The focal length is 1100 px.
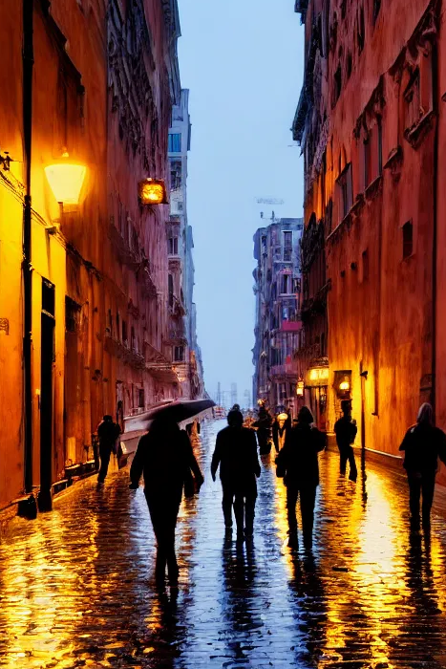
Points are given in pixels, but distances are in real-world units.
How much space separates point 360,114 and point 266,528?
2245 centimetres

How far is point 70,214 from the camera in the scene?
2384 cm

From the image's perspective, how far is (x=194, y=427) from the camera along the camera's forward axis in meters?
67.9

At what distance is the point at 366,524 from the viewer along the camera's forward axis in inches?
627

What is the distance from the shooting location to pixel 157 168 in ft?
212

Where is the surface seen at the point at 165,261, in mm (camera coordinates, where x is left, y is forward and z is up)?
(3888, 74604, 4958)

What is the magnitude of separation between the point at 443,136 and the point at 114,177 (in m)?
18.3

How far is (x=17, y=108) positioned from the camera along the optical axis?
16.8 m

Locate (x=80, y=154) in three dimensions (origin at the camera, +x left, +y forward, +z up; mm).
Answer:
(3395, 26214, 4295)

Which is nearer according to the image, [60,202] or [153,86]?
[60,202]

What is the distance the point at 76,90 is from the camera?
24998 millimetres

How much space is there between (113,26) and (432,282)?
1749 cm

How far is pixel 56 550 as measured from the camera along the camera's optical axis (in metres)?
13.1

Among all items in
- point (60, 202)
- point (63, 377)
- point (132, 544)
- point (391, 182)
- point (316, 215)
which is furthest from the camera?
point (316, 215)

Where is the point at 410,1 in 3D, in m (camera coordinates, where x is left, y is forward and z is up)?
(-4.37, 25.59, 7.77)

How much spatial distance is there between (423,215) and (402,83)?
214 inches

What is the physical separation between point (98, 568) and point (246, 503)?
10.3 ft

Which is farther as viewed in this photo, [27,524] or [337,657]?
[27,524]

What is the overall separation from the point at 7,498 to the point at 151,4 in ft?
156

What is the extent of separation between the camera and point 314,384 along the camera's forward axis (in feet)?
163

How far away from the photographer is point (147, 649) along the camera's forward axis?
7.61m

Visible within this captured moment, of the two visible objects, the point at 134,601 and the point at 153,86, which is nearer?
the point at 134,601

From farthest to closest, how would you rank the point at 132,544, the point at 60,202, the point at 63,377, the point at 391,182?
1. the point at 391,182
2. the point at 63,377
3. the point at 60,202
4. the point at 132,544
